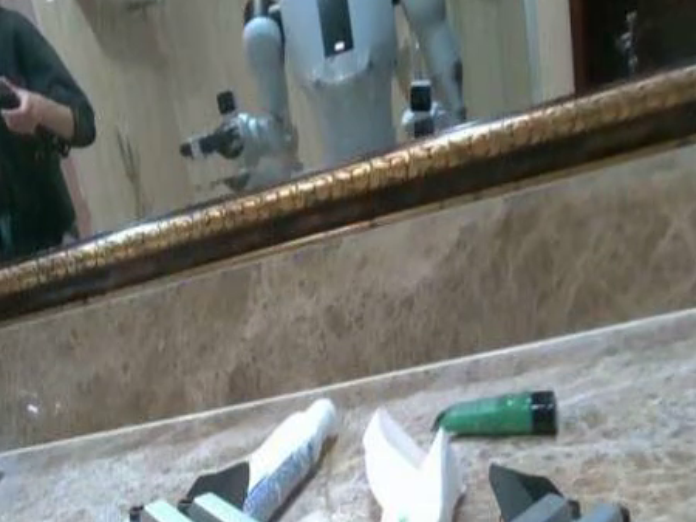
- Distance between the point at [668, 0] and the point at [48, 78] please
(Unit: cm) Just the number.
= 174.8
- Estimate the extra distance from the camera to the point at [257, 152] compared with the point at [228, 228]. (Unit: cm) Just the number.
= 79.1
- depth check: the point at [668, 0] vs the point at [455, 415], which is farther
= point at [668, 0]
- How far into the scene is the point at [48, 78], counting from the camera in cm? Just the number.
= 160.3
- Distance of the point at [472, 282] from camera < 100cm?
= yes
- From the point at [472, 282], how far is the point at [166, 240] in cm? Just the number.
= 32.9
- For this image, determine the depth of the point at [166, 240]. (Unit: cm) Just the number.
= 54.7
